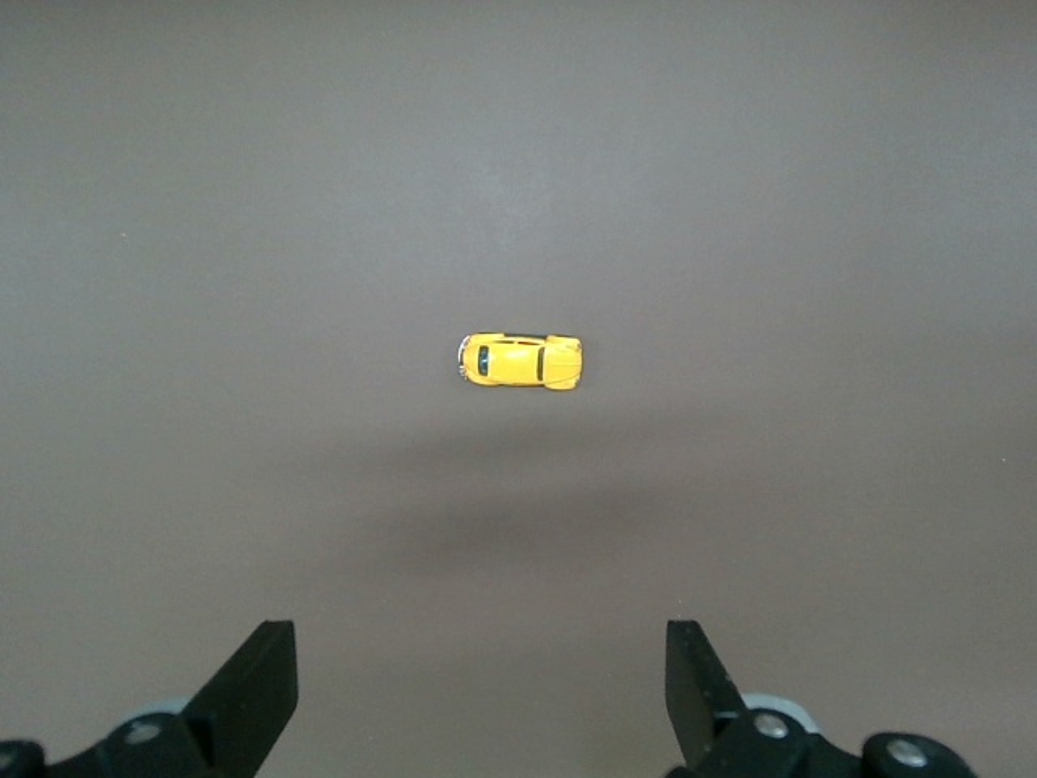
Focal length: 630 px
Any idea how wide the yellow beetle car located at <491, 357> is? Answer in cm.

about 4.5 centimetres

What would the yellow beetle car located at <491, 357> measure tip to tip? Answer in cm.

about 10.9 centimetres

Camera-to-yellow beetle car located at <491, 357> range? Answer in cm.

about 54.6 centimetres

